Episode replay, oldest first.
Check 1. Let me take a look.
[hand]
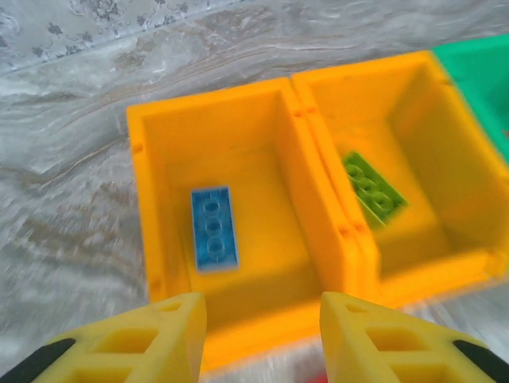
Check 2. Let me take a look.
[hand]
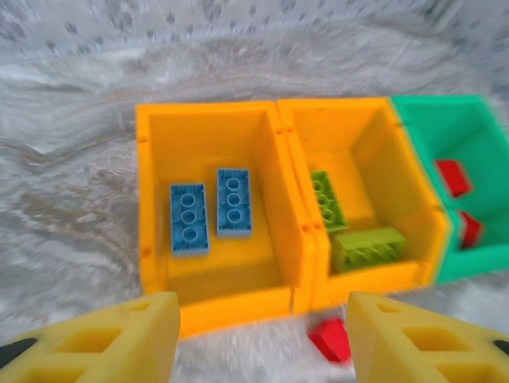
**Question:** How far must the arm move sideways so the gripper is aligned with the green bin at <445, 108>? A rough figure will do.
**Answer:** 20 cm to the right

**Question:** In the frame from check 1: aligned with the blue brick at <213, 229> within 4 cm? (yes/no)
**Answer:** no

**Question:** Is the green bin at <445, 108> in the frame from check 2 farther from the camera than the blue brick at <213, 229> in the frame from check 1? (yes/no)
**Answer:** yes

